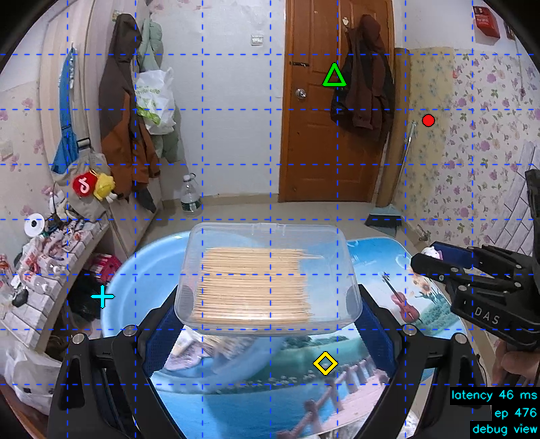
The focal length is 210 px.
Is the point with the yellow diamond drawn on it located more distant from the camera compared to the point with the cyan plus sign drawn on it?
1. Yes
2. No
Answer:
2
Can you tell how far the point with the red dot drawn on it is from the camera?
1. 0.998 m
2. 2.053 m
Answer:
1
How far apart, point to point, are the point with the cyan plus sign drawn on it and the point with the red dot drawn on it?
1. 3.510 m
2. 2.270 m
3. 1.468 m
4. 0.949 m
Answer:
2
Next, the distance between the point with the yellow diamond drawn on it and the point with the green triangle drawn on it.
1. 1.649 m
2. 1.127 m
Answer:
1
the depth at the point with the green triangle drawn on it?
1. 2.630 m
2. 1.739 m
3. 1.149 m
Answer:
3
